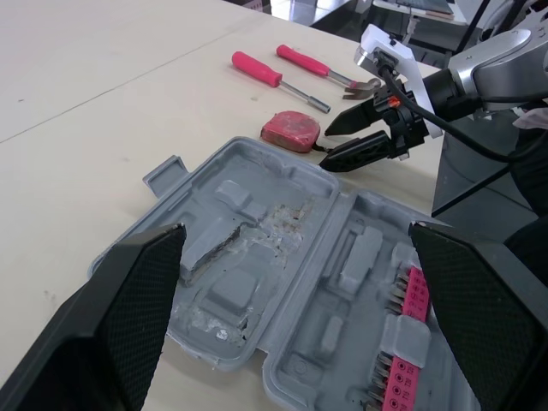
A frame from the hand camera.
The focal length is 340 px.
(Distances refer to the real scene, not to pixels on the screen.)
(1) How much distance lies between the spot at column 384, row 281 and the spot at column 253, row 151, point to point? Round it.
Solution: 0.17m
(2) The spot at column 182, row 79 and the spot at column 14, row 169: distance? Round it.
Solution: Straight line: 0.24m.
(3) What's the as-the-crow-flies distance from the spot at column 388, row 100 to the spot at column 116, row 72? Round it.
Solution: They're about 0.36m apart.
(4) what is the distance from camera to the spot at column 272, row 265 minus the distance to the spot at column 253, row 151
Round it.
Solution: Approximately -0.08m.
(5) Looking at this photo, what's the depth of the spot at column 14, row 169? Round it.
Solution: 0.30m, roughly.
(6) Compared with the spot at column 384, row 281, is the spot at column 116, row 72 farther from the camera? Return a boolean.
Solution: true
